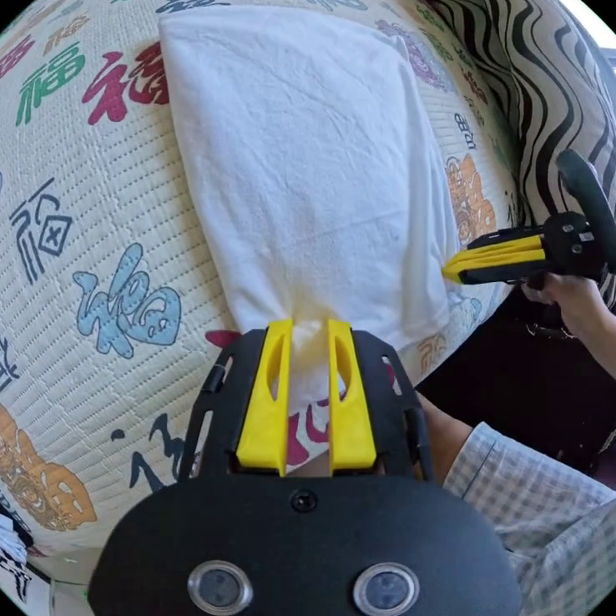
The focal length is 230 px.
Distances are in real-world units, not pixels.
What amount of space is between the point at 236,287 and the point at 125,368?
0.117 metres

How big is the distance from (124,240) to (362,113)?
252mm

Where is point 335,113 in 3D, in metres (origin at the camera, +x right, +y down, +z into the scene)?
(0.025, -0.185, 0.179)

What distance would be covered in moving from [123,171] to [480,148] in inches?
21.30

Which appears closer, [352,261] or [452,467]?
[352,261]

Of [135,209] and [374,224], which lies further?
[374,224]

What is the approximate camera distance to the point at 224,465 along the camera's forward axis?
0.056 metres

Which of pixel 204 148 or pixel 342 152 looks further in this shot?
pixel 342 152

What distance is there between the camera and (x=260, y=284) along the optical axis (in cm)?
18.3

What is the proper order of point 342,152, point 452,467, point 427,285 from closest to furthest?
point 342,152 → point 427,285 → point 452,467

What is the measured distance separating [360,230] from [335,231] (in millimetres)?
26

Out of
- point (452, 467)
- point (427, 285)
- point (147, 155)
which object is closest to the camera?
point (147, 155)

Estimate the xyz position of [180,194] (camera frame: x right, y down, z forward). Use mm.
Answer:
(-99, -89, 157)

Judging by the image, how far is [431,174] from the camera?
234 millimetres

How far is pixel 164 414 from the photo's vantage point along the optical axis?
16.9 cm

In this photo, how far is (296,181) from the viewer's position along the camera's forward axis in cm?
18.0

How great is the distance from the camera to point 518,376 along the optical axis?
1.435 feet

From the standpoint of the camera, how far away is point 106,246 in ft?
0.454

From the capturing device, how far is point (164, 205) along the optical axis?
0.503ft

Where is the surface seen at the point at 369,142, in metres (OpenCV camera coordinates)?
(0.062, -0.171, 0.202)

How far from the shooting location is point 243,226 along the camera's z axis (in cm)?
16.8

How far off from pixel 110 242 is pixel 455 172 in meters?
0.415

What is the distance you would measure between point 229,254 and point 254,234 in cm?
2.5
